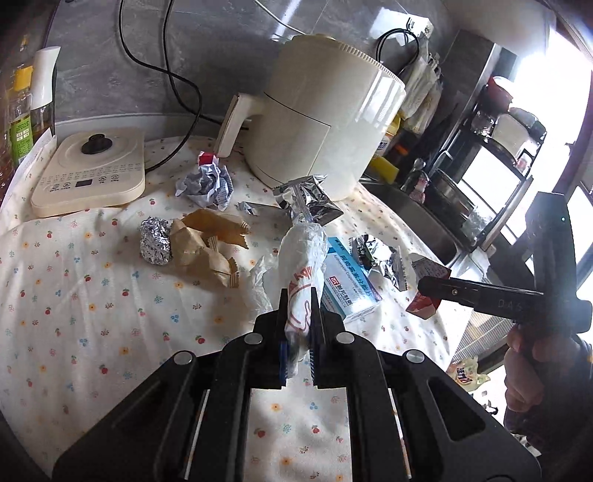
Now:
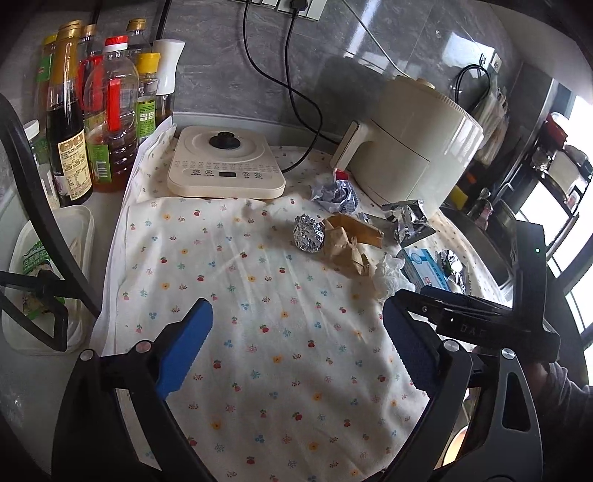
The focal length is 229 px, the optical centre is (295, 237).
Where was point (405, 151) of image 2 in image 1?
[299, 119]
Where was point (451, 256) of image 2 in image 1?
[371, 241]
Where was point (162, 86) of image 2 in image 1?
[38, 99]
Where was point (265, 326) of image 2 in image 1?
[104, 366]
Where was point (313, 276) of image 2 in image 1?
[162, 296]
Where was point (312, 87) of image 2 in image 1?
[197, 68]
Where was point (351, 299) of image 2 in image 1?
[213, 323]
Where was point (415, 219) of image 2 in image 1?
[311, 200]
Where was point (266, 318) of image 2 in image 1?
[104, 355]
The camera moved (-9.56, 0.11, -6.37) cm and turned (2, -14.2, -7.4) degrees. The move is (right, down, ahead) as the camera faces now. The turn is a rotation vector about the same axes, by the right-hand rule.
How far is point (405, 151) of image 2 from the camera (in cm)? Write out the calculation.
Same point in image 1: (299, 119)
Lens distortion: too large to triangulate
Estimated depth ≈ 33.3 cm
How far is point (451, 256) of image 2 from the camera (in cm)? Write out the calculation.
Same point in image 1: (371, 241)
Lens distortion: too large to triangulate
Estimated depth ≈ 31.5 cm
